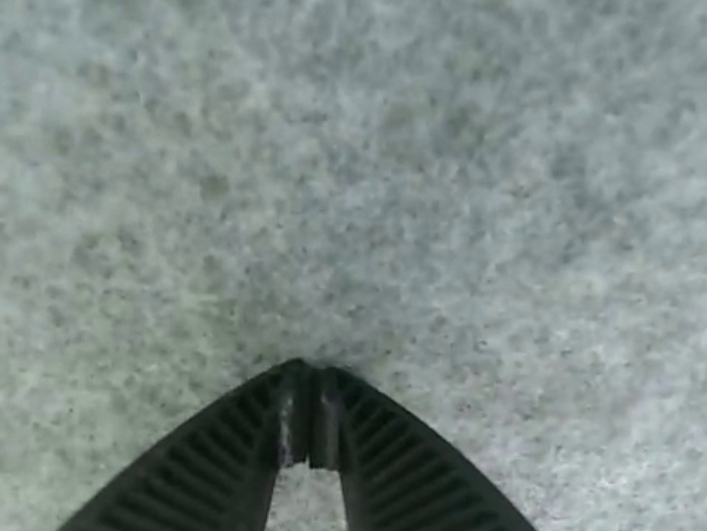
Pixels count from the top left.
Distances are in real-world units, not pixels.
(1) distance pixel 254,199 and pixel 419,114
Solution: 3.6 cm
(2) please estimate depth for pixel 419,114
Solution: 12.3 cm
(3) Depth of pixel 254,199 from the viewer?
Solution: 13.1 cm
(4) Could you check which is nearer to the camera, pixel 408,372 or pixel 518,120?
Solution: pixel 518,120
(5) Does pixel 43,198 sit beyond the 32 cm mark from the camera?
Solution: no
